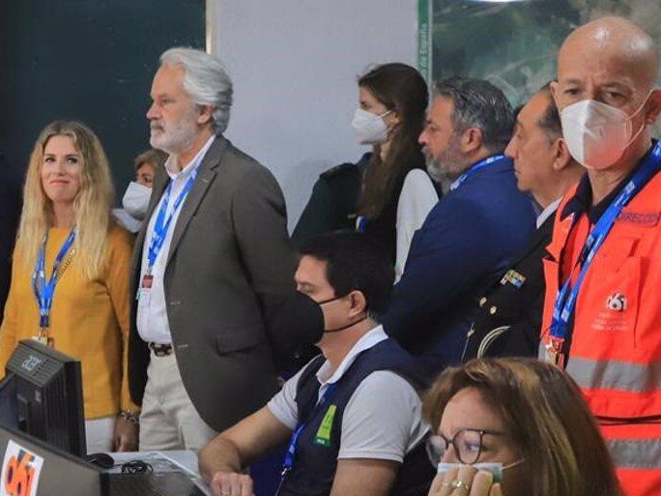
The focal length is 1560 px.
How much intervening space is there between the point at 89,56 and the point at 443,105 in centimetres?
216

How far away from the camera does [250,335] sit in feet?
14.3

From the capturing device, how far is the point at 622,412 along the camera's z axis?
2964 millimetres

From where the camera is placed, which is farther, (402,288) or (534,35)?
(534,35)

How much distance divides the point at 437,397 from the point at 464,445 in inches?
4.9

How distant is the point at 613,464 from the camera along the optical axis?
6.89 ft

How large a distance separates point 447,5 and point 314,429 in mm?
3235

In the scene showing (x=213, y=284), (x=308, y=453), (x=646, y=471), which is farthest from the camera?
(x=213, y=284)

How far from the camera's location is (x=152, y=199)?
4.76 meters

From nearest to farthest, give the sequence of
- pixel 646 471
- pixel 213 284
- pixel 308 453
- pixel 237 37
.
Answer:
pixel 646 471 < pixel 308 453 < pixel 213 284 < pixel 237 37

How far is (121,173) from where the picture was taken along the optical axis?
6.38m

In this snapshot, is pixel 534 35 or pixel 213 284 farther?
pixel 534 35

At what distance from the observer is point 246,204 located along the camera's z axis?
4.40m

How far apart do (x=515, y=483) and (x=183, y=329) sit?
2.40 metres

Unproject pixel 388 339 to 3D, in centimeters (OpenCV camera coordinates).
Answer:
(13, 21, 350)

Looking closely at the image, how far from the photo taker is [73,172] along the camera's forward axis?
465 cm

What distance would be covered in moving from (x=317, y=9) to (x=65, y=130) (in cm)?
189

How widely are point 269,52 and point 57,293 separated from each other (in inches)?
77.8

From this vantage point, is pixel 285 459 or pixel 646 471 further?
pixel 285 459

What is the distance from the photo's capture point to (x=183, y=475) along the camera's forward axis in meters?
3.75

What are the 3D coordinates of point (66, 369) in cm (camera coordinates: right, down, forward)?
(-40, 19, 236)

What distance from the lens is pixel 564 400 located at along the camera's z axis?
2.08 metres

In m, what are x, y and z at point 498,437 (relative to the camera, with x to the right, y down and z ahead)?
(0.22, 0.25, 2.08)
